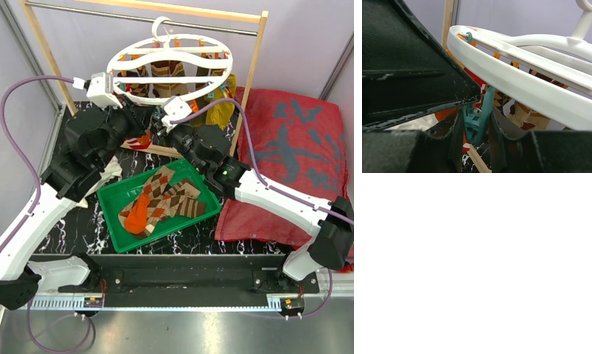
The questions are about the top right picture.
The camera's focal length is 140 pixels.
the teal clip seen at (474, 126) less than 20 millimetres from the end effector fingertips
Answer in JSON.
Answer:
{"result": false}
